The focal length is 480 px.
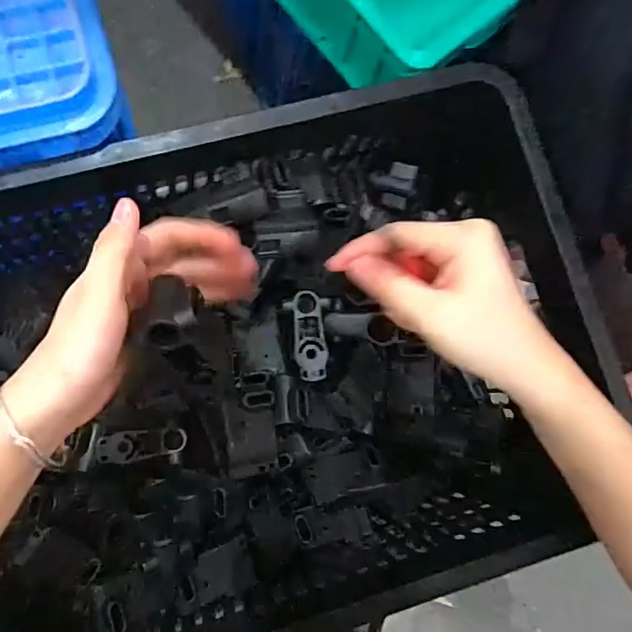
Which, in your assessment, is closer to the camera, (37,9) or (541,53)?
(37,9)

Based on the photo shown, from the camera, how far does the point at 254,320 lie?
40.5 cm

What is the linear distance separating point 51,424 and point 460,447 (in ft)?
1.301

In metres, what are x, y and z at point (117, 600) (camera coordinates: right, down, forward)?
(-0.157, 0.224, 0.347)

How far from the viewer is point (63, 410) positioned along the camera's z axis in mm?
211

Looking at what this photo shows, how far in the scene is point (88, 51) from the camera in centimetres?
30.9

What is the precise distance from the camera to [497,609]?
61.9 cm

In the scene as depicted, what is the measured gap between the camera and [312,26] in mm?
460

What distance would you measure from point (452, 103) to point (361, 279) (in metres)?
0.309

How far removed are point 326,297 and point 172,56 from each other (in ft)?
1.637

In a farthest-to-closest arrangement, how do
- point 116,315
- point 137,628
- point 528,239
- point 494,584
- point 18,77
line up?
point 494,584 → point 528,239 → point 137,628 → point 18,77 → point 116,315

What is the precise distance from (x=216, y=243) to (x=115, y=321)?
0.237 feet

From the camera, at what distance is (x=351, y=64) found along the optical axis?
45.6 centimetres

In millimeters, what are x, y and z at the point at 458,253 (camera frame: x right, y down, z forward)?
(67, -29, 249)

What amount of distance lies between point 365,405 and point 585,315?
0.177m

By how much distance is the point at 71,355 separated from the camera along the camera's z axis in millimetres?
207

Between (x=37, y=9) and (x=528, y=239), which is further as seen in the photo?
(x=528, y=239)

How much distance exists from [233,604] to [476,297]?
0.290 meters

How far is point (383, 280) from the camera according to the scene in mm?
263

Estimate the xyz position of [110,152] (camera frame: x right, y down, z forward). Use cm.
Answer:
(-14.8, -11.5, 33.7)

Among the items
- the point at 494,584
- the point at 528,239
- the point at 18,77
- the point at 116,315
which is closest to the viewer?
the point at 116,315

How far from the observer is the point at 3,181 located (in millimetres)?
315

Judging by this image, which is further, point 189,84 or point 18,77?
point 189,84
